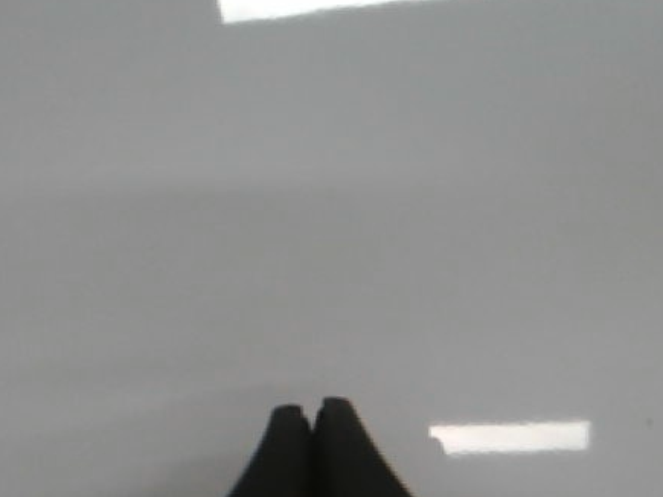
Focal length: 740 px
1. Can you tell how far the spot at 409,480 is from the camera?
7.9 in
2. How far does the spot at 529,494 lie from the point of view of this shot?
7.8 in
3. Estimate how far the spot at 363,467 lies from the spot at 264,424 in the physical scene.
4.0 in
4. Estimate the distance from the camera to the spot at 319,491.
3.6 in
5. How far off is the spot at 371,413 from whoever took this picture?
7.5 in
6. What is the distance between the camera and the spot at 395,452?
7.7 in
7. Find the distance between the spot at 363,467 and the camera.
3.6 in
